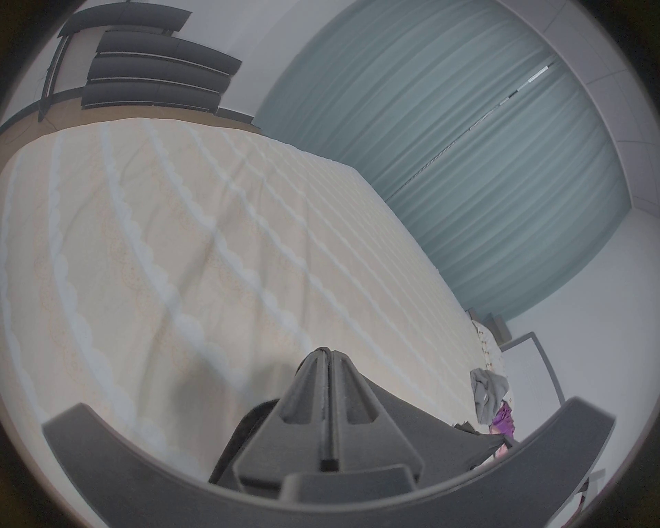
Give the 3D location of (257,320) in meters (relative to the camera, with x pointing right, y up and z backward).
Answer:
(-0.068, -0.054, -0.158)

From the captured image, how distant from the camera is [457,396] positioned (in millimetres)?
342

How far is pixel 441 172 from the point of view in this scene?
116.3cm

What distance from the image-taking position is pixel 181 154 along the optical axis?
19.0 cm

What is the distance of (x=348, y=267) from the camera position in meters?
0.327

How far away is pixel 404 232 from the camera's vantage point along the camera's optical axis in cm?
99.0

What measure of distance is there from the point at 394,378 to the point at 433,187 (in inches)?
57.58

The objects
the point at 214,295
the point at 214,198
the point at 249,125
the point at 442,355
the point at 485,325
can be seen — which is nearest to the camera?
the point at 214,295

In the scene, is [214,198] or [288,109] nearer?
[214,198]

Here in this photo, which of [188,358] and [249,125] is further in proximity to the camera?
[249,125]

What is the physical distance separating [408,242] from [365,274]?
26.01 inches

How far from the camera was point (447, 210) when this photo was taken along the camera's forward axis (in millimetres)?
1246

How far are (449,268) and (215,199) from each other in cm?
170.9

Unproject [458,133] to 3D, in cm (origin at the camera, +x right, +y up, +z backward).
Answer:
(100.7, 102.1, -99.7)

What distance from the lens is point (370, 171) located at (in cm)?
139.4

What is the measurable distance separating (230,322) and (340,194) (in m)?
0.521

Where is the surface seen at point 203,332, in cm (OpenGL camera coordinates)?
(-10.2, -5.5, -12.0)

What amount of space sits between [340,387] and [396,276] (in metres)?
0.442

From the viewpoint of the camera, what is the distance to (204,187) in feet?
0.647

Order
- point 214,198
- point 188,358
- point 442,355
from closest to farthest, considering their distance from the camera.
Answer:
point 188,358 → point 214,198 → point 442,355

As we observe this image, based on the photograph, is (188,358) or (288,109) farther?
(288,109)

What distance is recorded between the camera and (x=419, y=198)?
130.5 centimetres
